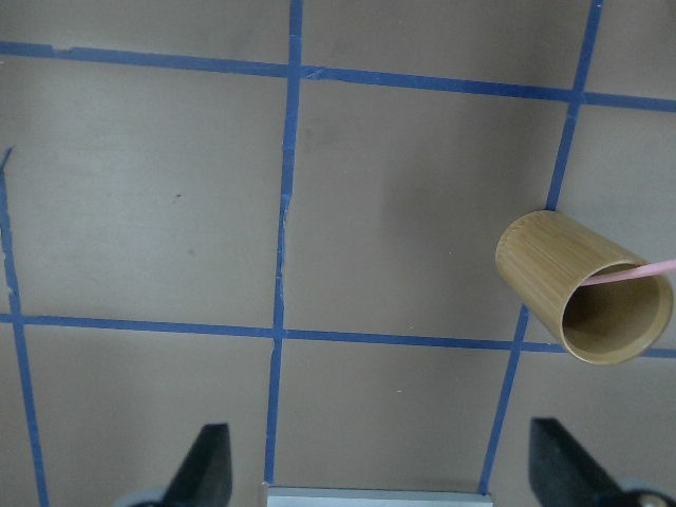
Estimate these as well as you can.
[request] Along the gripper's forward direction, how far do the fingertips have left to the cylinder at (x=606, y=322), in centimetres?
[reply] The cylinder at (x=606, y=322): 22.5 cm.
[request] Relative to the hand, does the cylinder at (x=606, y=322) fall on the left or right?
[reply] Right.
